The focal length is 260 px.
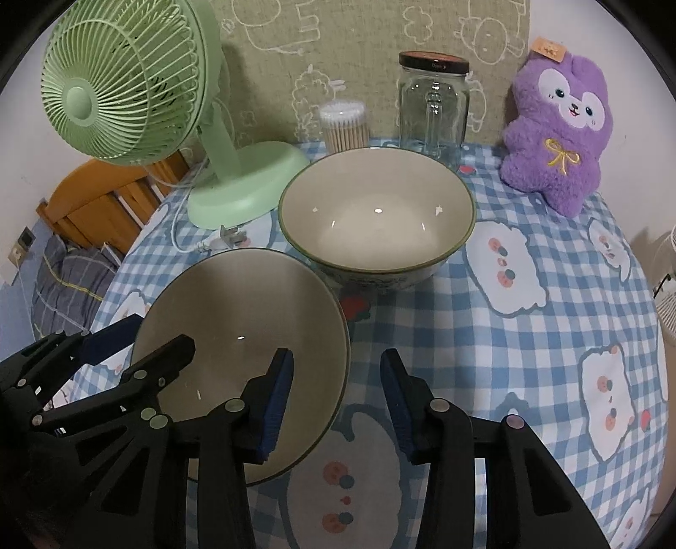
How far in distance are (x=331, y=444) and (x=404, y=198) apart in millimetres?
182

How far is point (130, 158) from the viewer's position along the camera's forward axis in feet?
0.526

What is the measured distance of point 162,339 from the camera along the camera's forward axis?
0.132 m

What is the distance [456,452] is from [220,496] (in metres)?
0.057

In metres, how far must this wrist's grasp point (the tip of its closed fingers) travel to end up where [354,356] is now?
0.044

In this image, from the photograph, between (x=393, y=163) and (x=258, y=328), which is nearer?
(x=258, y=328)

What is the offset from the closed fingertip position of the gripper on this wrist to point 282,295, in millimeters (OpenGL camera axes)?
(-32, 33, -16)

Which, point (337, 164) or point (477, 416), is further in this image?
point (337, 164)

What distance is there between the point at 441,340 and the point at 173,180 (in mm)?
492

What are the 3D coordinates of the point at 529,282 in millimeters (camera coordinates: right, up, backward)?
(166, 7, -178)

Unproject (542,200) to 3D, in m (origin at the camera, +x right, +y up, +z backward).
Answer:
(0.245, 0.106, -0.223)

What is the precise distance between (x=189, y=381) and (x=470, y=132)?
419 mm

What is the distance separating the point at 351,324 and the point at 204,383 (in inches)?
4.31

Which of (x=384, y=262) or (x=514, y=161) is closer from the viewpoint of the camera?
(x=384, y=262)

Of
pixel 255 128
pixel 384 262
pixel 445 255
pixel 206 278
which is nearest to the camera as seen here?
pixel 445 255

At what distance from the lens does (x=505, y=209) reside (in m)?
0.224

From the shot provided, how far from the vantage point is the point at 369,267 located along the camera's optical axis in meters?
0.178

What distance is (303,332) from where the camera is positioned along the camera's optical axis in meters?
0.141

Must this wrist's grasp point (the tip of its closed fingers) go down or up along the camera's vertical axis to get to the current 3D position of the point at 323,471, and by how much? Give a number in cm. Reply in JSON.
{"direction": "down", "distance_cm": 7.5}

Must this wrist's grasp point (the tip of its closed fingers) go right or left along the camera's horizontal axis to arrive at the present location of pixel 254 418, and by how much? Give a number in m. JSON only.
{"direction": "left", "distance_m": 0.026}

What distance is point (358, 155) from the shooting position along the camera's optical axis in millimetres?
186

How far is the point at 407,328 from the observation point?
0.577ft

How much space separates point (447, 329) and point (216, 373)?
16.0 cm

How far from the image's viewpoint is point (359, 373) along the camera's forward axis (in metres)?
0.165

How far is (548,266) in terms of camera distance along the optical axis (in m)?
0.182

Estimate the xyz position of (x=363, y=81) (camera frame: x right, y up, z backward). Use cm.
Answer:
(3.5, 26.7, -25.3)

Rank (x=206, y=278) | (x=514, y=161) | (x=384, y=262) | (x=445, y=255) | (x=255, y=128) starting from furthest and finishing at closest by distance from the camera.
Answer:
1. (x=255, y=128)
2. (x=514, y=161)
3. (x=384, y=262)
4. (x=206, y=278)
5. (x=445, y=255)
